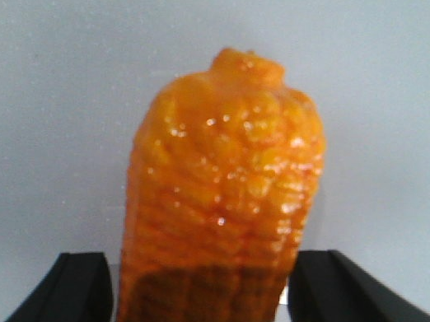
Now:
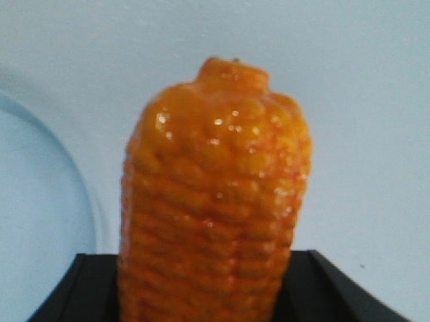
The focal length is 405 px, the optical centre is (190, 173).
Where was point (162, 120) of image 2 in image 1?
moved
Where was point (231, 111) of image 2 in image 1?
moved
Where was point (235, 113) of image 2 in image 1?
moved
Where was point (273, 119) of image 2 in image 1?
moved
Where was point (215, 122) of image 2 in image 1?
moved
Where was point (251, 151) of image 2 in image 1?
moved
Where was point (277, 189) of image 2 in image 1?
moved
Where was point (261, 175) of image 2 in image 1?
moved
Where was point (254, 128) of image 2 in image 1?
moved
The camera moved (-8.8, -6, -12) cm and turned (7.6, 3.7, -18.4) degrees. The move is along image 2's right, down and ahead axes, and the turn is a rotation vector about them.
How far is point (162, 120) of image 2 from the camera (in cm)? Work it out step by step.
Same point in image 1: it moved, so can't triangulate
Estimated depth ≈ 8.2 cm
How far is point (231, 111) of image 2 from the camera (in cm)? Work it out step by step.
Same point in image 1: it moved, so can't triangulate
Estimated depth ≈ 8.2 cm
